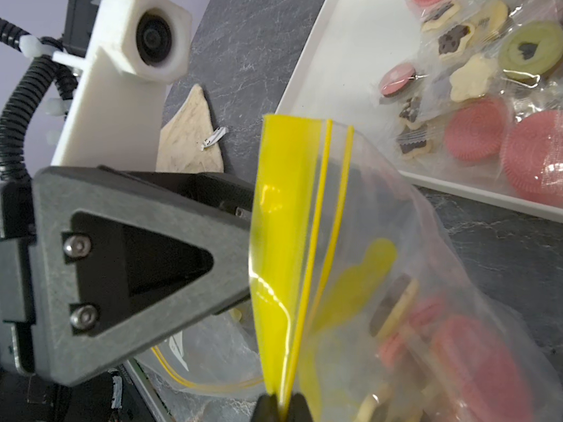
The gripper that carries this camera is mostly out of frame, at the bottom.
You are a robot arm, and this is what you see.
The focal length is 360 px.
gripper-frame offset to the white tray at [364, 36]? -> 84 millimeters right, 75 millimeters up and 326 millimeters forward
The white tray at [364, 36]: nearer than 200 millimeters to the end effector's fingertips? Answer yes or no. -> No
